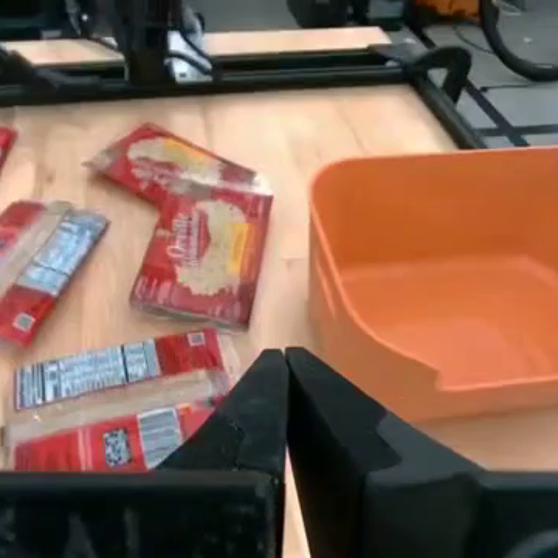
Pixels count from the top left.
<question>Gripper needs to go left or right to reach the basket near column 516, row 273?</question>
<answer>right</answer>
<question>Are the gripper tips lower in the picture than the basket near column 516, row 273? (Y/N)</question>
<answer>Y</answer>
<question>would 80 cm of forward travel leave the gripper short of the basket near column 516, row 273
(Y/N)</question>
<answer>N</answer>
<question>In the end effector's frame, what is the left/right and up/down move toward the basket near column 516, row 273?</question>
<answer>right 25.7 cm and down 10.2 cm</answer>
